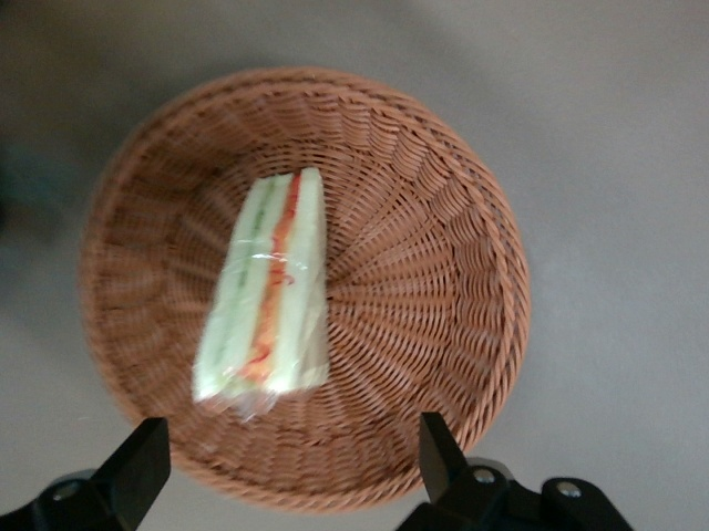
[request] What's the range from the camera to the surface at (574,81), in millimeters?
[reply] 283 millimeters.
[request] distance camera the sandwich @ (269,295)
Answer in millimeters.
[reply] 224 millimeters.
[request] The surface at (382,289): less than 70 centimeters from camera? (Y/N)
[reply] Y.
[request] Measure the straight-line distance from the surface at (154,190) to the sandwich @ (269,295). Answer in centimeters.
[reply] 12.8 centimeters.
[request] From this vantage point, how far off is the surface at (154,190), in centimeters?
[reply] 28.6 centimeters.
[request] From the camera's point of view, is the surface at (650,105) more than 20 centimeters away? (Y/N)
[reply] Y.
